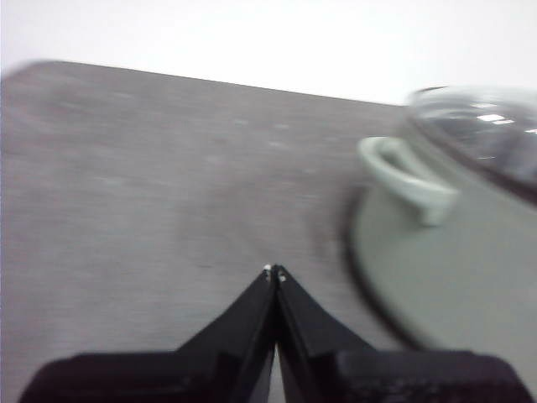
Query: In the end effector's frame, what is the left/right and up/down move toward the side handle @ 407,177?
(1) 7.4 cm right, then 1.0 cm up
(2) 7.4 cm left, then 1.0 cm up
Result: (1)
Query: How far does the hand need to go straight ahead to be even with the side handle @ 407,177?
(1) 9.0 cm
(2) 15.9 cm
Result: (1)
